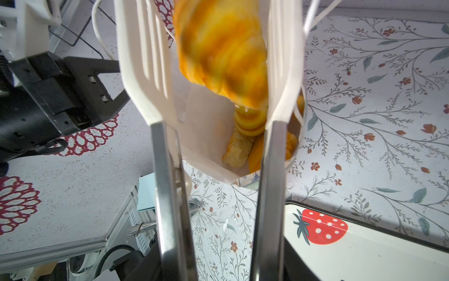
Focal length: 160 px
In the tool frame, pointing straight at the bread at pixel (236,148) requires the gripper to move down.
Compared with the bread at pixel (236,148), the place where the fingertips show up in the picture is lower.
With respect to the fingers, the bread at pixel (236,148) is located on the right.
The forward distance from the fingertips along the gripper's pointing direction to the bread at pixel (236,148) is 18.8 cm.
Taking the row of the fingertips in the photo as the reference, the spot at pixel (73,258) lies below it.
